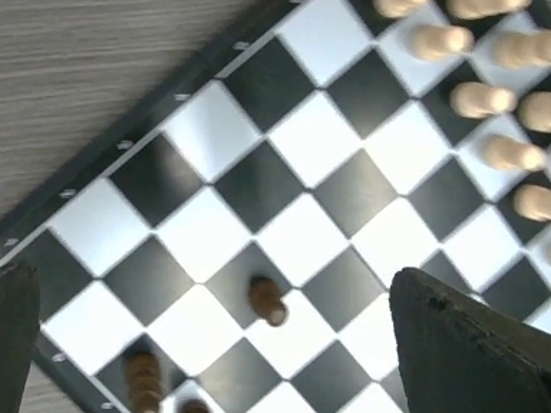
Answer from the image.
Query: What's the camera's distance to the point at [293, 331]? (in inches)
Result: 11.4
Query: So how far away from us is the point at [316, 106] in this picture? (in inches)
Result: 10.8
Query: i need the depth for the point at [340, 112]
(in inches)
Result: 10.9
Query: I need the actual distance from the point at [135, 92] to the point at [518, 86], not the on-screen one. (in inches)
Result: 6.9
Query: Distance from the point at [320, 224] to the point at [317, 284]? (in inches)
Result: 1.1
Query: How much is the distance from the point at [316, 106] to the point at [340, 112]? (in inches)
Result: 0.5
